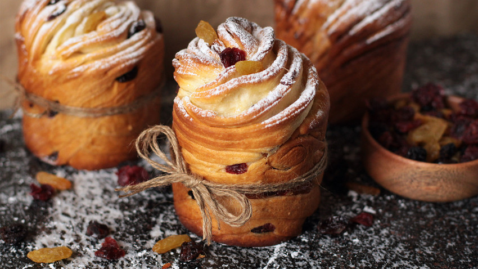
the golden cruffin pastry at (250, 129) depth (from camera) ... 29 centimeters
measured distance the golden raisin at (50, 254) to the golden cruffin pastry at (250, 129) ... 11 centimeters
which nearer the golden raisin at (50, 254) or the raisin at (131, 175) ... the golden raisin
